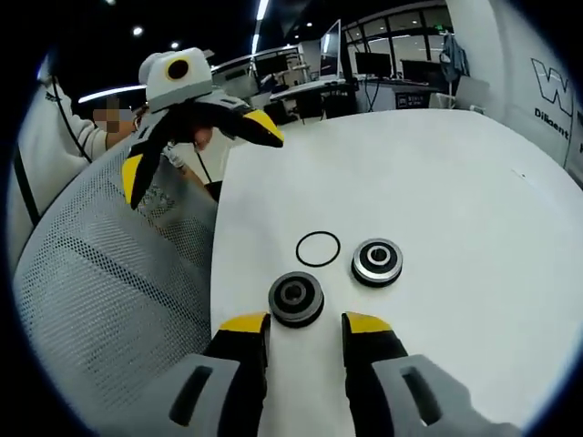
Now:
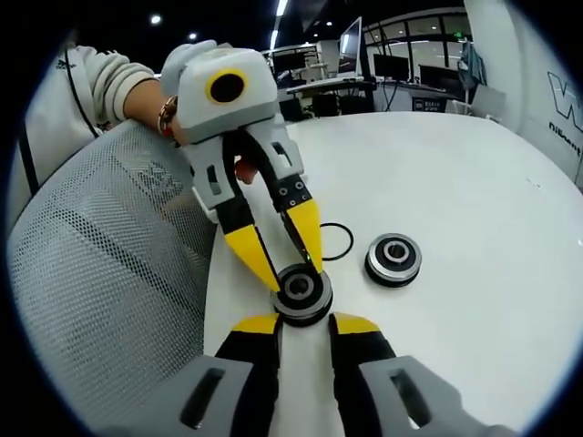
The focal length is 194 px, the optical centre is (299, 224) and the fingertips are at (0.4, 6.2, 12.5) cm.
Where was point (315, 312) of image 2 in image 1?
[308, 315]
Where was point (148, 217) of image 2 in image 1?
[147, 236]
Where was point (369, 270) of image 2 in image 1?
[355, 274]
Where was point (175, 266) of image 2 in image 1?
[178, 281]
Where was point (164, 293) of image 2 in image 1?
[171, 308]
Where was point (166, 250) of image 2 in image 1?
[168, 267]
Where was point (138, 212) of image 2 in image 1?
[138, 234]
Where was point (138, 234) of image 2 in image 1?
[140, 254]
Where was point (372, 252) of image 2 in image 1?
[356, 257]
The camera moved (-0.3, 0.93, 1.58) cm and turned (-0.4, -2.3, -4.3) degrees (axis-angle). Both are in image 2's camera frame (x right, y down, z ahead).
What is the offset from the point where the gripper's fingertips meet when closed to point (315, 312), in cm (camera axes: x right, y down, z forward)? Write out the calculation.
Match in image 1: (308, 315)
Lens distortion: small
With the camera's turn undone = (308, 315) rotated by (0.4, 2.3, 4.3) degrees = (309, 314)
Shift in x = 309 - 315 = -6 px, too small to triangulate
Depth ~ 11.2 cm
Right of the camera ~ 1.0 cm
Down from the camera ~ 5.5 cm
Offset = (right, down, depth) - fingertips = (1.0, 5.5, 11.2) - (0.4, 6.2, 12.5) = (0.6, -0.7, -1.3) cm
Is that point where the fingertips would close? yes
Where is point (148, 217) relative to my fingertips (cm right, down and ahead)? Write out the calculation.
Match in image 1: (147, 236)
Lens distortion: too large to triangulate
Depth ~ 16.0 cm
Right of the camera ~ -16.1 cm
Down from the camera ~ -0.8 cm
Offset = (right, down, depth) - fingertips = (-16.1, -0.8, 16.0) - (0.4, 6.2, 12.5) = (-16.5, -7.0, 3.5) cm
Is that point where the fingertips would close? no
